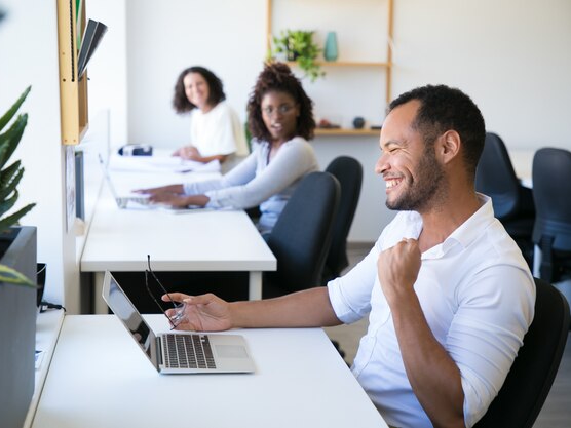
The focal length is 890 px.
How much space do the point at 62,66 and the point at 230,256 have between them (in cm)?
86

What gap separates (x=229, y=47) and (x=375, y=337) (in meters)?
4.33

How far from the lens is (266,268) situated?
247cm

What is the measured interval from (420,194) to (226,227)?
55.8 inches

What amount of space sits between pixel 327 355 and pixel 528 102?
16.0 ft

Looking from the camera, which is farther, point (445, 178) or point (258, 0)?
point (258, 0)

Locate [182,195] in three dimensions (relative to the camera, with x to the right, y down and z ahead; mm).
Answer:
(-412, -74, 3531)

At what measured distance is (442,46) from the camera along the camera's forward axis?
5998 millimetres

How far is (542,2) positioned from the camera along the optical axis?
6081 mm

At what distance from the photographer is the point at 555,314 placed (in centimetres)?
152

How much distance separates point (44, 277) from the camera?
1.90m

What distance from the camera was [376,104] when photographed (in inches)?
235

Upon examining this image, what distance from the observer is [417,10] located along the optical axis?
5915 millimetres

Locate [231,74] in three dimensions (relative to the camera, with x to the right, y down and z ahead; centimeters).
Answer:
(-36, -92, 584)

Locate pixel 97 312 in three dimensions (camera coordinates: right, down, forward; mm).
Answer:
(-508, 266, 2384)

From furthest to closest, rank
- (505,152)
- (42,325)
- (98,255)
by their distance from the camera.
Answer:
1. (505,152)
2. (98,255)
3. (42,325)

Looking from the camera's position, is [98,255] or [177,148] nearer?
[98,255]

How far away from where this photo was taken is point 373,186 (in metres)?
6.14

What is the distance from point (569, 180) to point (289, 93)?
1232mm

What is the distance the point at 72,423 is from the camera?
4.45 feet

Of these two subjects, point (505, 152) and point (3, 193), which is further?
point (505, 152)

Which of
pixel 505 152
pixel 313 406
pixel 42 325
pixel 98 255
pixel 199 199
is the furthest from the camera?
pixel 505 152

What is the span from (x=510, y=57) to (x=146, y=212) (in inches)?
145
